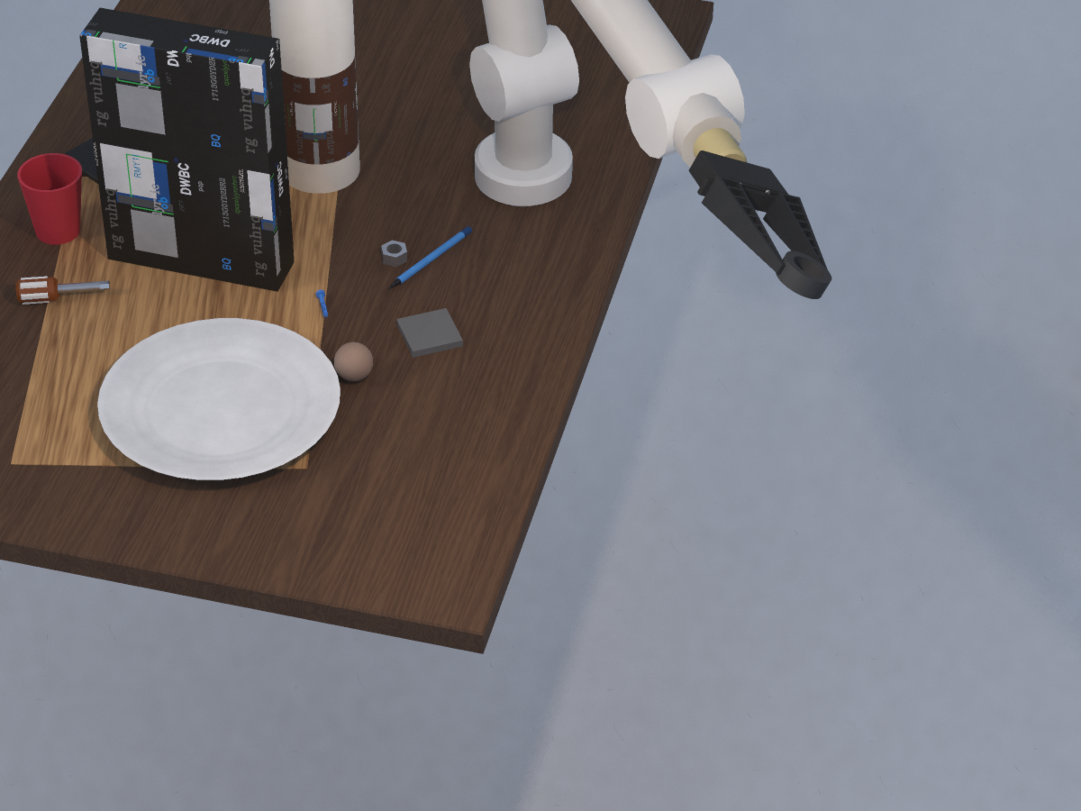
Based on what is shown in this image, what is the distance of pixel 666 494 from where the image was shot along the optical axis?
12.090 feet

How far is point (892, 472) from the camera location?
3723 millimetres

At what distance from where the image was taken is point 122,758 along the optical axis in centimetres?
332.3

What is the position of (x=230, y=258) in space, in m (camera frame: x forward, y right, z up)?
(2.783, -0.327, 0.155)

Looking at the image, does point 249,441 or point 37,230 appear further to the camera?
point 37,230

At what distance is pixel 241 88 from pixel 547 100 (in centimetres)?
37.1

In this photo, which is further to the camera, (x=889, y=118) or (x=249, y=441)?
(x=889, y=118)

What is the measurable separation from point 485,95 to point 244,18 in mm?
457

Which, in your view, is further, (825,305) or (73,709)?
(825,305)

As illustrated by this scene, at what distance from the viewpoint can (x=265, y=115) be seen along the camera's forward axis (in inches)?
104.01

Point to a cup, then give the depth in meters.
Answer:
(52, 195), 2.796 meters

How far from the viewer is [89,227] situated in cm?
287.4

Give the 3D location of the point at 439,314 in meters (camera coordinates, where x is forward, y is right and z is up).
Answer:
(2.761, -0.106, 0.095)

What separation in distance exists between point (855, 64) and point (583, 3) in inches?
73.49

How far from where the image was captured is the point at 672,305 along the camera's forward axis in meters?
3.99

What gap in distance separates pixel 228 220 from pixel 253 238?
0.03 meters

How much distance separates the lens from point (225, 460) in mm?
2593

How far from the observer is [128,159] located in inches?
107.52
